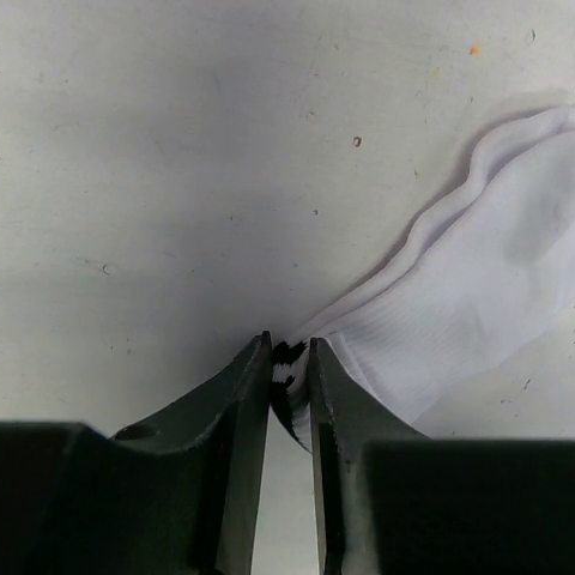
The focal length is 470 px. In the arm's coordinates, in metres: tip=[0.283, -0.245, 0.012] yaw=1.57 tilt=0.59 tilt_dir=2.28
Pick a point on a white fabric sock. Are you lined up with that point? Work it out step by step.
White fabric sock: at (574, 198)
Going straight down, the gripper lands at: (282, 337)
Gap right in the picture ≈ 0.118 m
Gap up in the picture ≈ 0.033 m
Picture right, in the arm's axes = (cos(yaw), sin(yaw)) = (cos(1.57), sin(1.57)) = (0.001, 1.000)
Picture up, in the arm's axes = (-sin(yaw), cos(yaw)) = (-1.000, 0.001)
Move = gap right · picture right + gap up · picture up = 0.118 · (0.001, 1.000) + 0.033 · (-1.000, 0.001) = (-0.033, 0.118) m
Goal = tip + move = (0.283, -0.245) + (-0.033, 0.118) = (0.250, -0.127) m
Length of the move = √((-0.033)² + 0.118²) = 0.123 m
Lined up (within 0.02 m)? 0.123 ≥ 0.02, so no
